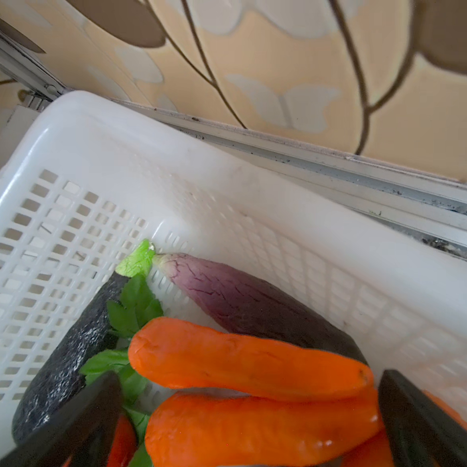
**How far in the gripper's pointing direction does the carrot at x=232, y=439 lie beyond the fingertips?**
about 0.3 inches

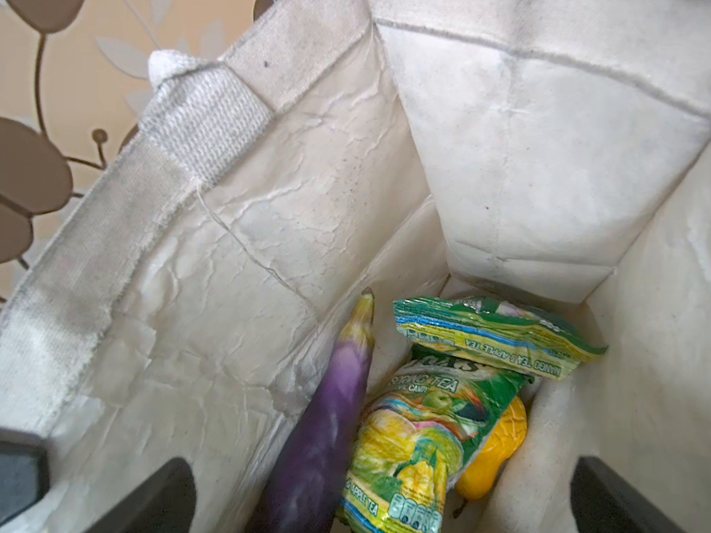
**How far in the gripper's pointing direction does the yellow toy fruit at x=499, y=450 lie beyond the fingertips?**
about 5.2 inches

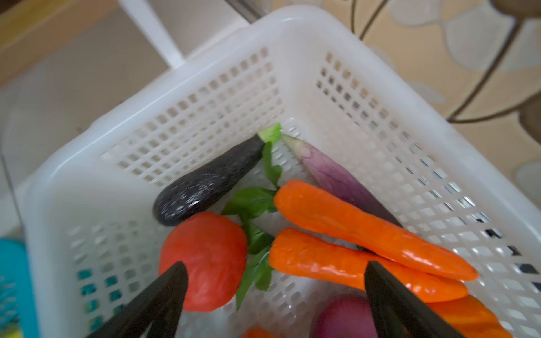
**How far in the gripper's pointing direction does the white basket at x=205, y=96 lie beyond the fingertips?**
about 4.4 inches

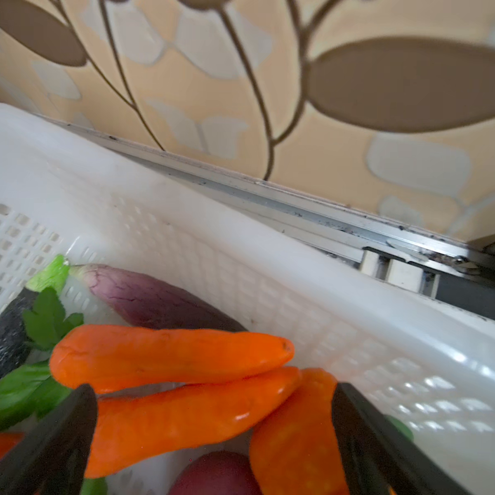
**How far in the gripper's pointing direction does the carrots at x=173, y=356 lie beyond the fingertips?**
about 1.1 inches

